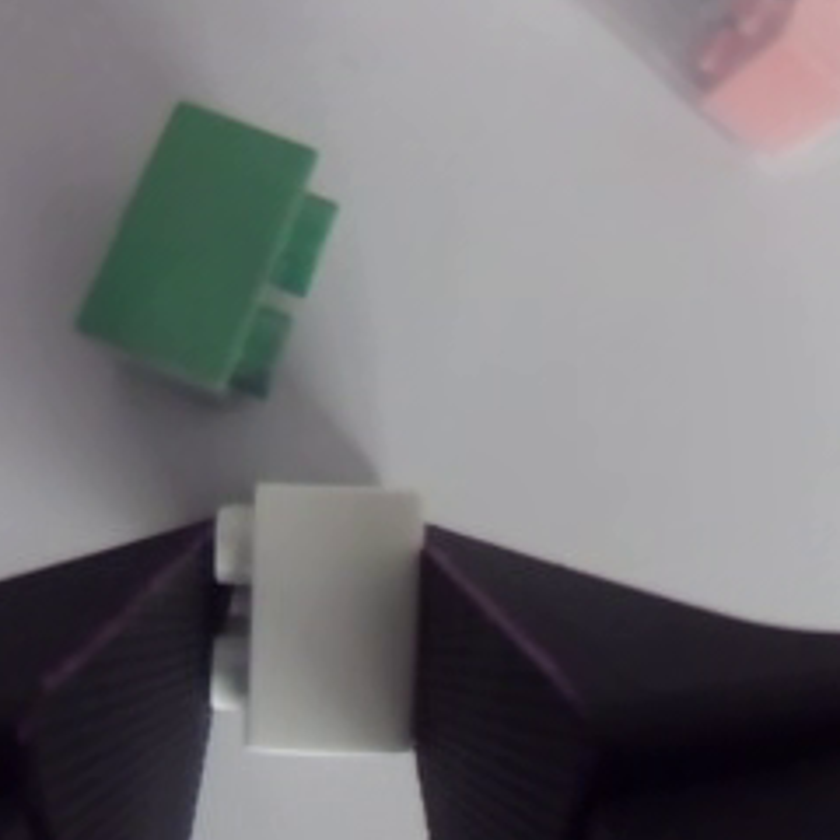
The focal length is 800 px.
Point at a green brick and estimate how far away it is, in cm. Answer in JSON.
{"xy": [208, 253], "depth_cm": 9.1}
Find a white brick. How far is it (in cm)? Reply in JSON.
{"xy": [330, 610], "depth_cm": 8.8}
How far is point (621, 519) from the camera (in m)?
0.121
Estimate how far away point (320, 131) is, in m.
0.129
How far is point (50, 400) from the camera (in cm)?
11.7
